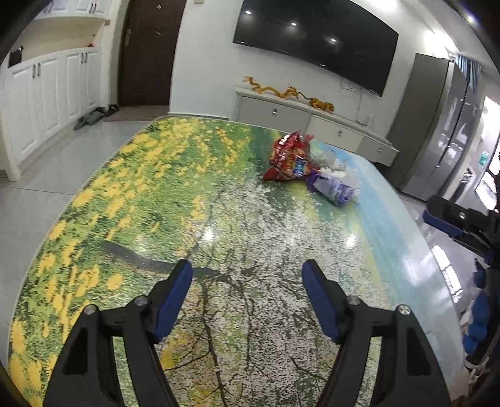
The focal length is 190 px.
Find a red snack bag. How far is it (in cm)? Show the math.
Pixel: (289, 160)
Endpoints: (276, 140), (288, 180)
Apparent size = √((288 − 276)² + (180 − 140)²) = 42 px
True size ≈ 6.0 cm
Depth = focal length × true size / apparent size = 190 × 6.0 / 42 = 27.1 cm
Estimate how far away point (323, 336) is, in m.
0.12
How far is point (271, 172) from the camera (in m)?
0.26
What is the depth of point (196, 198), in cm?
21.2
